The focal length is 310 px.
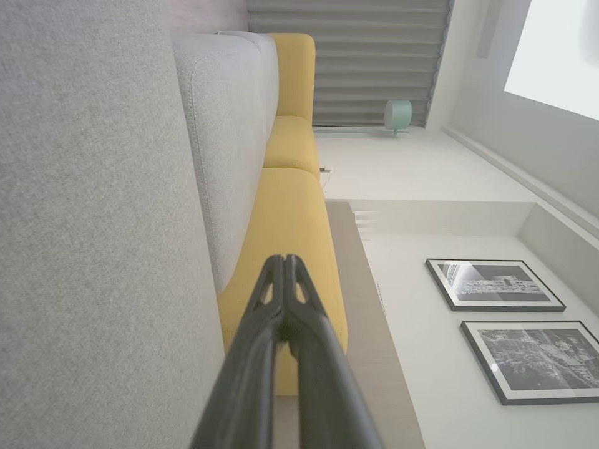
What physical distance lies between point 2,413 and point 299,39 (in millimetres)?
2905

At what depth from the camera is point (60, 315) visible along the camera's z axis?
0.503ft

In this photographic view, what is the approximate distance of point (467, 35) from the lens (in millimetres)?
3323

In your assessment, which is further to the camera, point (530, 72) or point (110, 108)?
point (530, 72)

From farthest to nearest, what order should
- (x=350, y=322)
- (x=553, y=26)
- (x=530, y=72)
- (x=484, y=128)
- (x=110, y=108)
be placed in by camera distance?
(x=484, y=128), (x=530, y=72), (x=553, y=26), (x=350, y=322), (x=110, y=108)

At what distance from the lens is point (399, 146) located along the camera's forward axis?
10.302 ft

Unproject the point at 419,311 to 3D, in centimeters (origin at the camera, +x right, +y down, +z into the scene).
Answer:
(61.9, 45.1, 159.0)

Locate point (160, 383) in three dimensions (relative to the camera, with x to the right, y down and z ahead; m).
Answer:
(-0.129, 0.147, 0.266)

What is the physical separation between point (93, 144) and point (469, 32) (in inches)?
163.87

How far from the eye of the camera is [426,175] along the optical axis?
2.51 m

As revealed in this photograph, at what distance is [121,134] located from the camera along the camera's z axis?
0.21 m

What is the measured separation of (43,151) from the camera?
0.14 metres

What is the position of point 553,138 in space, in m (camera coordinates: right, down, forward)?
(1.891, -0.644, 2.334)

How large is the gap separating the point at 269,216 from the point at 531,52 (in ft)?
9.06

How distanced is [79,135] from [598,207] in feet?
8.81

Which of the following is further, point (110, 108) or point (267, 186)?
point (267, 186)

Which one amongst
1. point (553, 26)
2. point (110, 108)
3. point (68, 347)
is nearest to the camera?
point (68, 347)

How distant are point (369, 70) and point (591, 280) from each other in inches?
112.51

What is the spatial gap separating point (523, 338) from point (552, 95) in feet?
6.37

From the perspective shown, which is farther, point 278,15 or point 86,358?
point 278,15

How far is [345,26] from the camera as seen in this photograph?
128.80 inches

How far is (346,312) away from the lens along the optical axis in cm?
122.1

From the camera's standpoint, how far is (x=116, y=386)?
0.20 m
